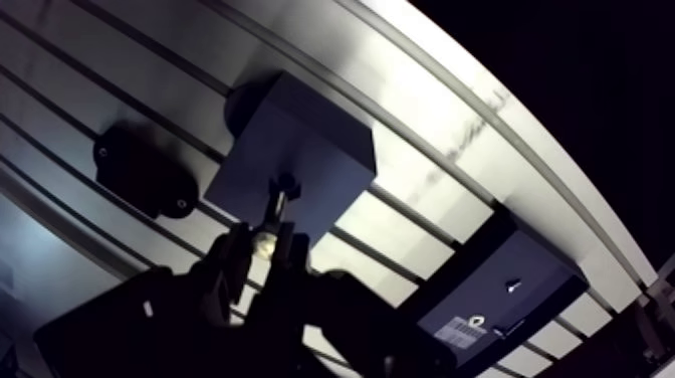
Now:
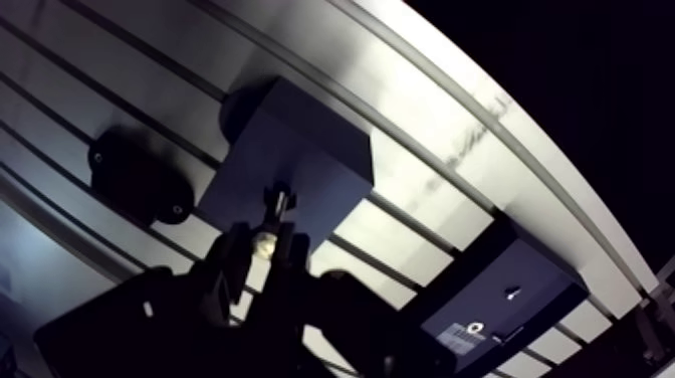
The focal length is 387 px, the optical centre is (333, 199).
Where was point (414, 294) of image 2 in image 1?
[416, 287]
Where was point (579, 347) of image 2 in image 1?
[579, 341]
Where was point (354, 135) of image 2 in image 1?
[355, 128]
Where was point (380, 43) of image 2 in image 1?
[379, 37]
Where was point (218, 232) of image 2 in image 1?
[221, 227]
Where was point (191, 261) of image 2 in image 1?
[193, 257]
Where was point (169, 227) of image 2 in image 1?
[173, 221]
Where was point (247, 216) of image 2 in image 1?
[250, 209]
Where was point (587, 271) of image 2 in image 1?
[586, 264]
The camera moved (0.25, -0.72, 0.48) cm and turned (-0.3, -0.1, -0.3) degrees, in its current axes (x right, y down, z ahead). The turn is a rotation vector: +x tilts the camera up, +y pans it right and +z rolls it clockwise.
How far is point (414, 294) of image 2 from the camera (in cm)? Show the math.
Match in image 1: (416, 287)
Lens distortion: small
With the camera's turn undone = (416, 287) rotated by (0.3, 0.1, 0.3) degrees = (416, 285)
Shift in y = 285 − 294 = -9 px, too small to triangulate
Depth by eye ≈ 34.1 cm
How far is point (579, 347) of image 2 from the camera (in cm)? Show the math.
Match in image 1: (579, 341)
Lens distortion: too large to triangulate
Depth by eye ≈ 38.6 cm
